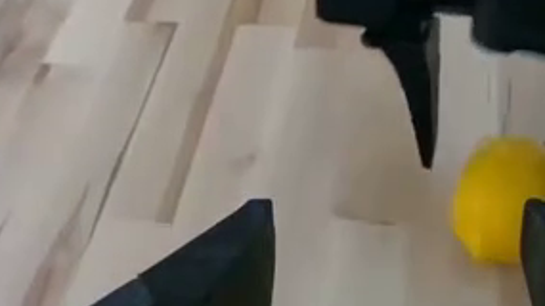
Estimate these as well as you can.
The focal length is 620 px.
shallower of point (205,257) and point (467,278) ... point (205,257)
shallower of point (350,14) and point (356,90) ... point (350,14)
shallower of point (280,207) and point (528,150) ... point (528,150)
